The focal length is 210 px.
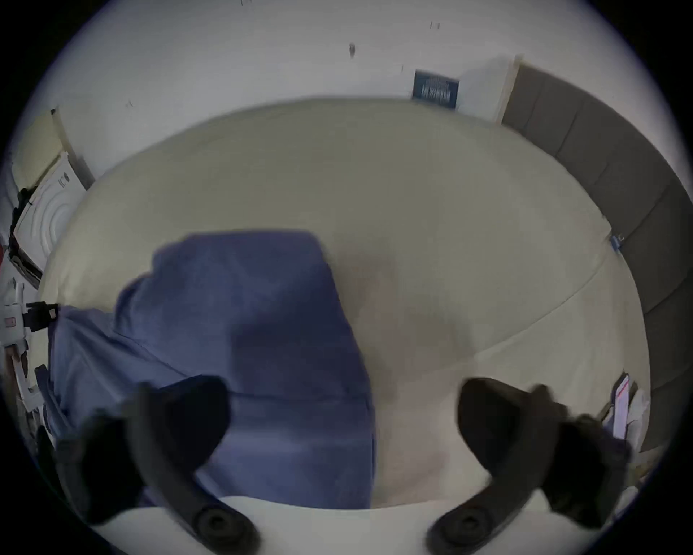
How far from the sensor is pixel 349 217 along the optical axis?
0.157 m

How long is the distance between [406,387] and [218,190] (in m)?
0.245

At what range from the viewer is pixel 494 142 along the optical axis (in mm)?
263

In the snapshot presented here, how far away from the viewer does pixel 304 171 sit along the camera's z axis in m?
0.187

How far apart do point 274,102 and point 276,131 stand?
0.229 metres

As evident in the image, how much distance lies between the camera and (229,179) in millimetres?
189

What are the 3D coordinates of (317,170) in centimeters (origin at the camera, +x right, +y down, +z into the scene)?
(-2.9, -10.7, 18.7)

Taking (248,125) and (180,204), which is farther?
(248,125)

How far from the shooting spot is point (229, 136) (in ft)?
0.843

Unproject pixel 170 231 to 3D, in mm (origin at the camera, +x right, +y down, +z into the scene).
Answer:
(-183, -49, 158)

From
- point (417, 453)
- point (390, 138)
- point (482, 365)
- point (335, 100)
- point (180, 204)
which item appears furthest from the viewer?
point (335, 100)

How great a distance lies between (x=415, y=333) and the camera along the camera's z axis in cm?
11.7

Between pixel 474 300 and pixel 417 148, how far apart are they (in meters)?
0.199

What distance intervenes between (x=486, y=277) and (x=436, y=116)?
0.349 m

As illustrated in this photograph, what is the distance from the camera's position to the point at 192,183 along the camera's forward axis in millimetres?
195

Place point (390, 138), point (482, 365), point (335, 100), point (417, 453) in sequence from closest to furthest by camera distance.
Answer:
point (417, 453), point (482, 365), point (390, 138), point (335, 100)

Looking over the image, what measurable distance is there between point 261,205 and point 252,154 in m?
0.112

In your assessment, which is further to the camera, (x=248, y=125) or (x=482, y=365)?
(x=248, y=125)

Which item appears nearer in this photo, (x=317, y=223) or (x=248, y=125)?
(x=317, y=223)

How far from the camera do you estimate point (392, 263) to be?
139 mm

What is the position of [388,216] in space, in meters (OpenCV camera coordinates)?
(0.033, -0.050, 0.158)

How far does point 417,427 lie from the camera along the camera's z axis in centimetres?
9.2

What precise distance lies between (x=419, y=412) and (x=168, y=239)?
0.836 feet
